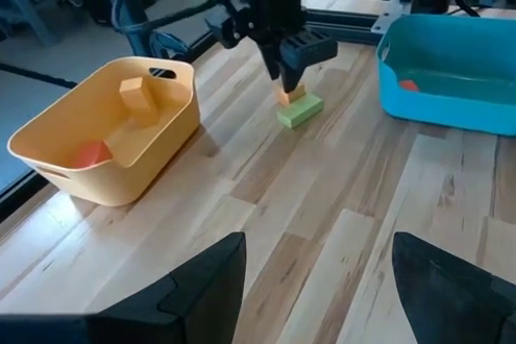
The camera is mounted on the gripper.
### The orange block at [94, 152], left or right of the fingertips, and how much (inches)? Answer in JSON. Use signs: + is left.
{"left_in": 10.1}

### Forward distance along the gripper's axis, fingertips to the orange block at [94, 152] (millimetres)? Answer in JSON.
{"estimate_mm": 309}

